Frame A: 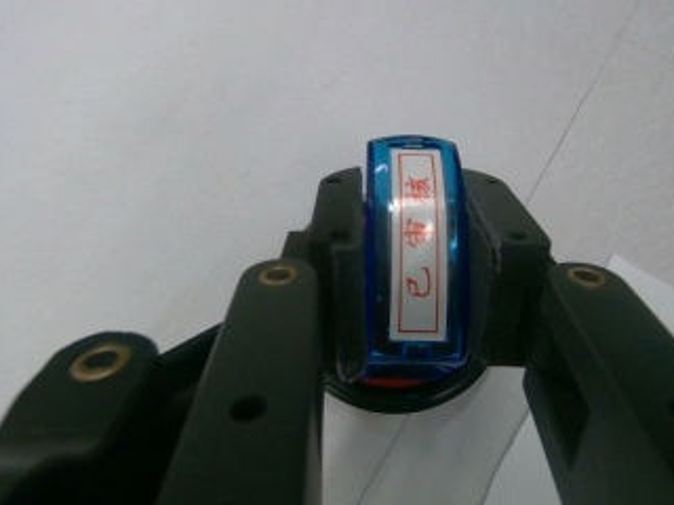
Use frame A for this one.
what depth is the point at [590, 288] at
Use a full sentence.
Along the camera's viewing axis, the point at [590, 288] is 73 mm out.
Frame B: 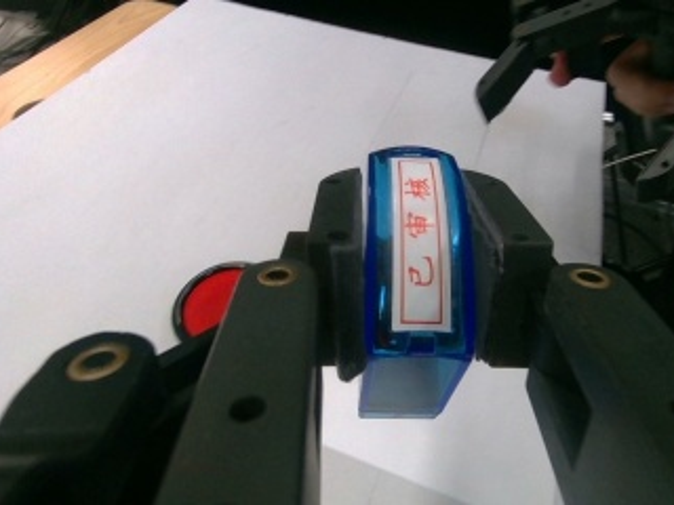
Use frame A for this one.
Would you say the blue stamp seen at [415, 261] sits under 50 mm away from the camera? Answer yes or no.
no
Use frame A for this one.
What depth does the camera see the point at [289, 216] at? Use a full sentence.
The point at [289, 216] is at a depth of 162 mm.
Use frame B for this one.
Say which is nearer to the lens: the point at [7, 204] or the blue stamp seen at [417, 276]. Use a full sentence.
Of the two, the point at [7, 204] and the blue stamp seen at [417, 276], the one nearest the camera is the blue stamp seen at [417, 276].
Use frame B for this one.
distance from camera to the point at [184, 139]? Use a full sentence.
The point at [184, 139] has a depth from the camera of 404 mm.
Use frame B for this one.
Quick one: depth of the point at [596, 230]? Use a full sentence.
The camera sees the point at [596, 230] at a depth of 338 mm.
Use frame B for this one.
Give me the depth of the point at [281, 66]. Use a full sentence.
The z-distance from the camera to the point at [281, 66] is 481 mm.
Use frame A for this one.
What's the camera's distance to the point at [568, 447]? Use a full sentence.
The distance between the lens and the point at [568, 447] is 69 mm.
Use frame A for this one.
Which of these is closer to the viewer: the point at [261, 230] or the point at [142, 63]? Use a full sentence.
Between the point at [261, 230] and the point at [142, 63], the one more in the foreground is the point at [261, 230].
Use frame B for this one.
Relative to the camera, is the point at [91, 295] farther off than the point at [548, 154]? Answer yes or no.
no
